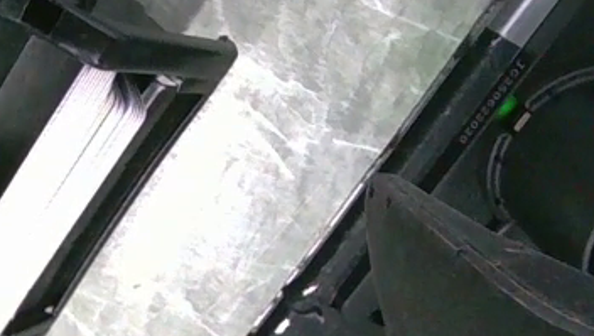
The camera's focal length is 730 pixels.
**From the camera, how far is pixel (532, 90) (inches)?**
10.1 in

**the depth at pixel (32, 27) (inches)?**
5.7 in

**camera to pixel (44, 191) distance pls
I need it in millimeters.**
186 mm

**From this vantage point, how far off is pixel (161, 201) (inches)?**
10.2 in

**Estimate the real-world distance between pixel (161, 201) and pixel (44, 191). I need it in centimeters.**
7.5 cm

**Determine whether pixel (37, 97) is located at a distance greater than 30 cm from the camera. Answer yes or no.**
no

